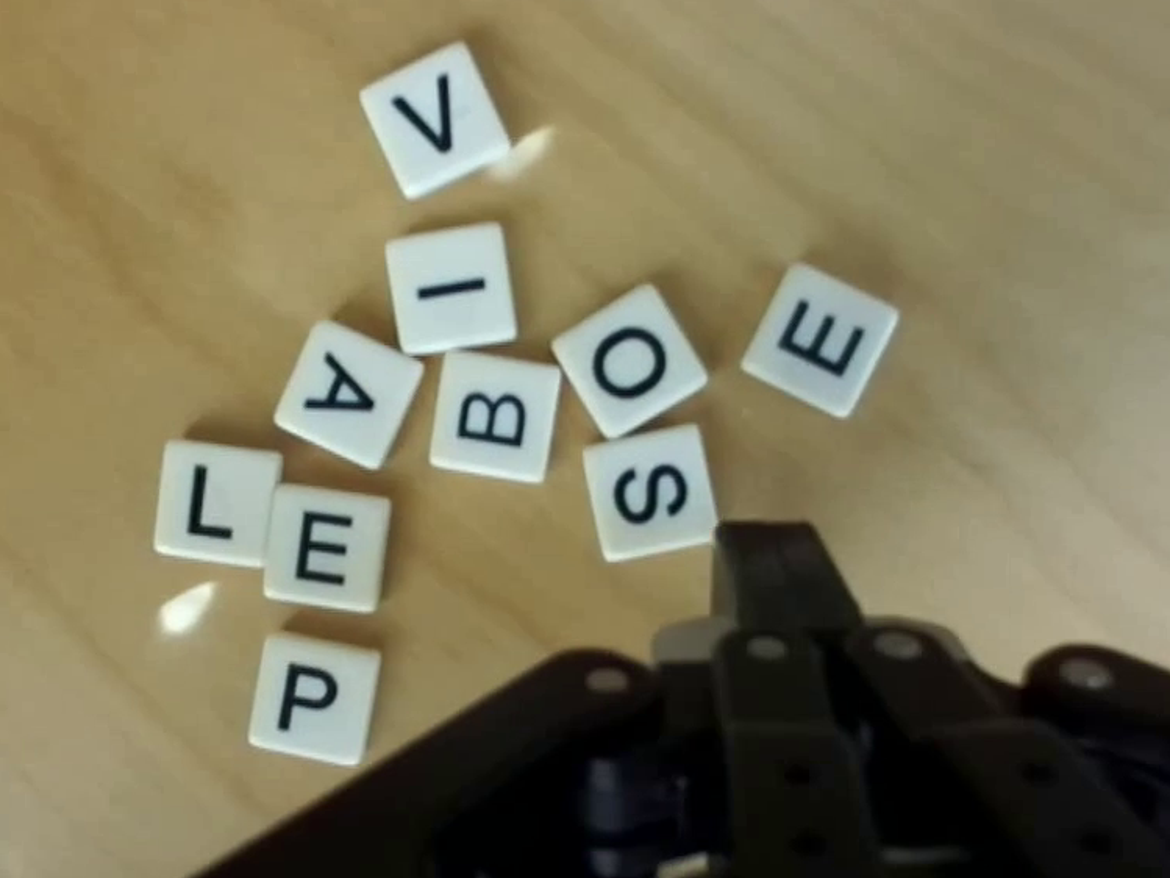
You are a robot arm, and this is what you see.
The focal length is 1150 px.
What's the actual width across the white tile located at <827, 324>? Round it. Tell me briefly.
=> Roughly 0.02 meters.
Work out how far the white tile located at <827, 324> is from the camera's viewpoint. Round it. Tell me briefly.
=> Roughly 0.18 meters.
